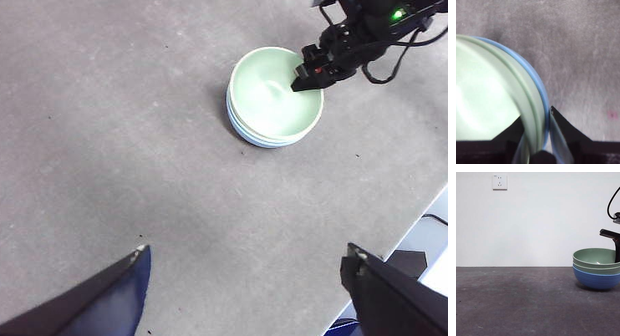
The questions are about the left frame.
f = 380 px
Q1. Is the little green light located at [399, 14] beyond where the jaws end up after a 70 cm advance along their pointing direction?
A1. no

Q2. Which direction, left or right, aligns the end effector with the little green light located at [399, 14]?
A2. right

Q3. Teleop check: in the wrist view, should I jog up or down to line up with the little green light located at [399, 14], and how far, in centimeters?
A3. up by 9.7 cm

